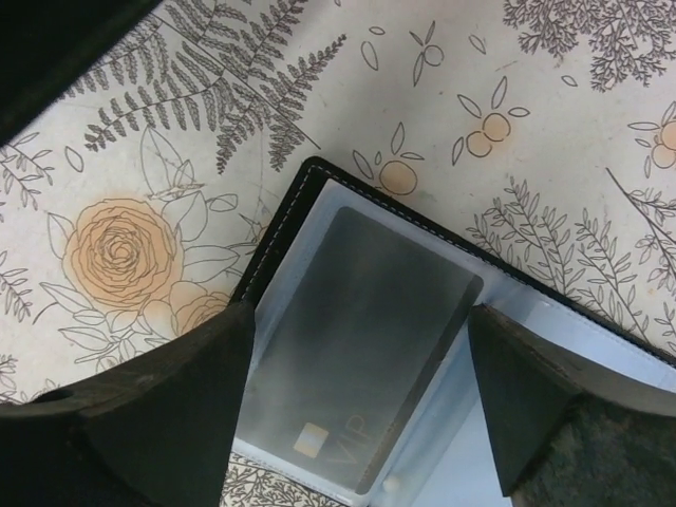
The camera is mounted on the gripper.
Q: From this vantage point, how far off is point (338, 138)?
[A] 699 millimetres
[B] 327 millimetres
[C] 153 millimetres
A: C
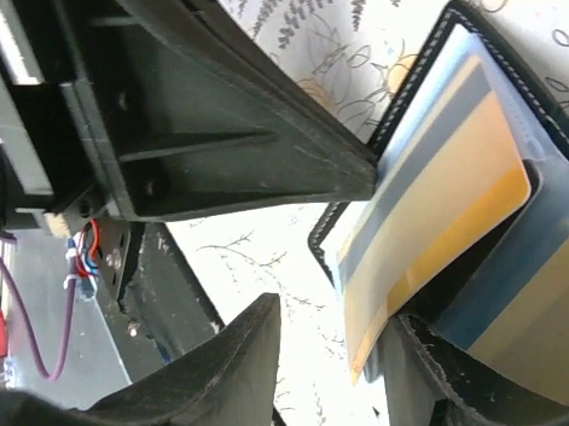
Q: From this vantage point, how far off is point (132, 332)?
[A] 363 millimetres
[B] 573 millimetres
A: A
